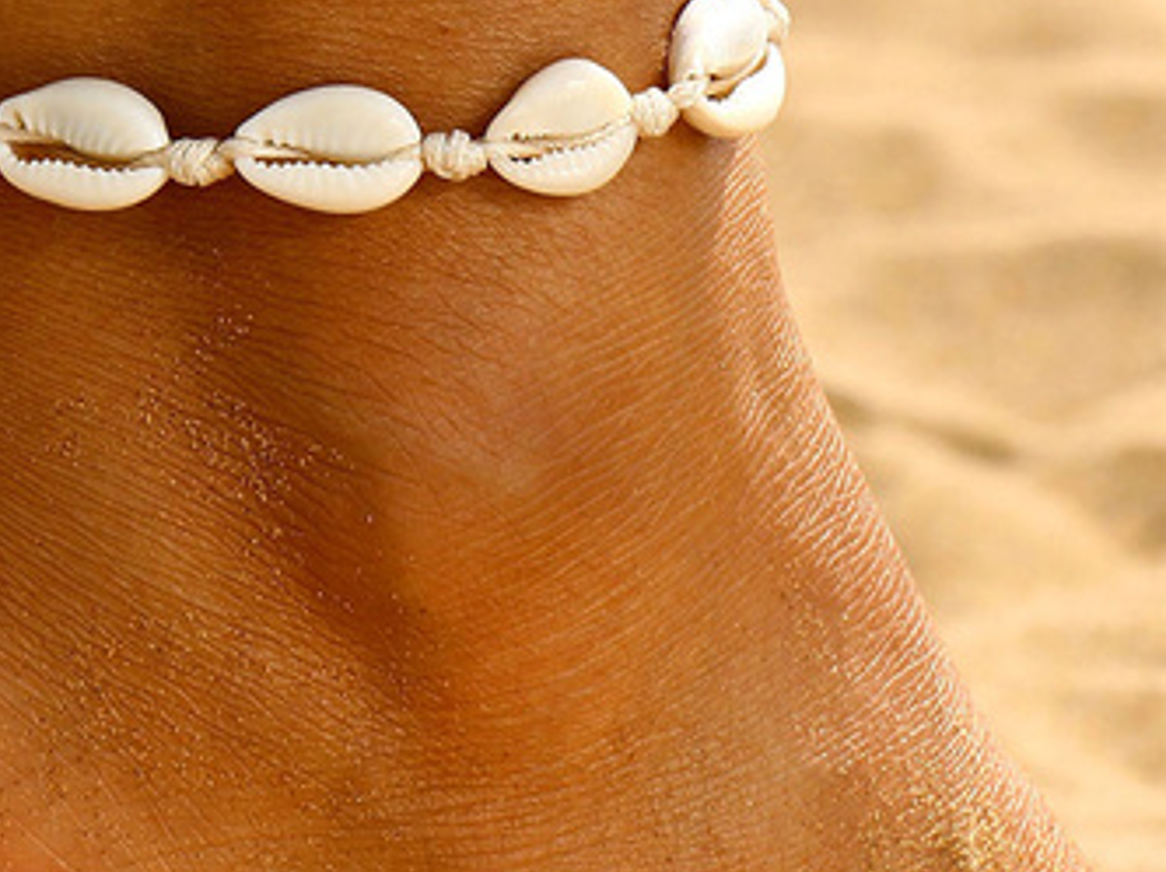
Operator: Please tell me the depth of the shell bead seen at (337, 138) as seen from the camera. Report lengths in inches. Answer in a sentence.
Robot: The camera sees the shell bead seen at (337, 138) at a depth of 15 inches.
